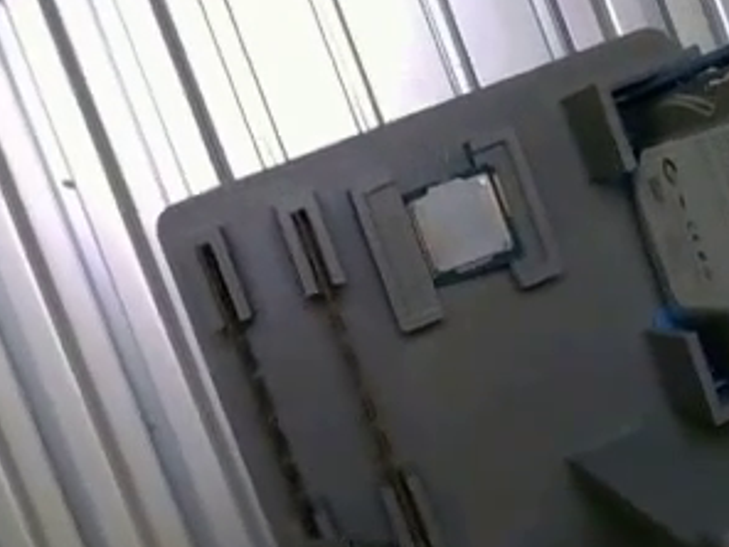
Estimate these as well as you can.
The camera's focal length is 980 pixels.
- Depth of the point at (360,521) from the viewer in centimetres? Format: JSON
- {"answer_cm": 37.0}
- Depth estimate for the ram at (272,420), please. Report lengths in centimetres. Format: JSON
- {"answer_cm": 36.7}
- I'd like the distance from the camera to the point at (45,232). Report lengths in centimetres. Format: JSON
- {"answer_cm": 36.7}
